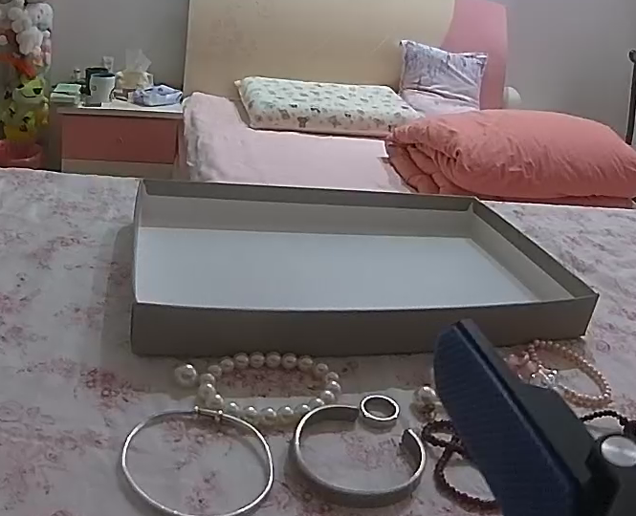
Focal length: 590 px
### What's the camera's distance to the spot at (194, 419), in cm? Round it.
about 28 cm

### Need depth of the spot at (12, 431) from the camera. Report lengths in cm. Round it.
about 24 cm

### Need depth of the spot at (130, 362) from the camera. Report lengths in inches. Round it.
about 12 in

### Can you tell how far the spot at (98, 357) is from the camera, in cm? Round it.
about 31 cm

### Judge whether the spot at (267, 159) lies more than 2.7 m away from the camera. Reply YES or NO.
NO

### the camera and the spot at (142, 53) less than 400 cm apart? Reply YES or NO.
YES

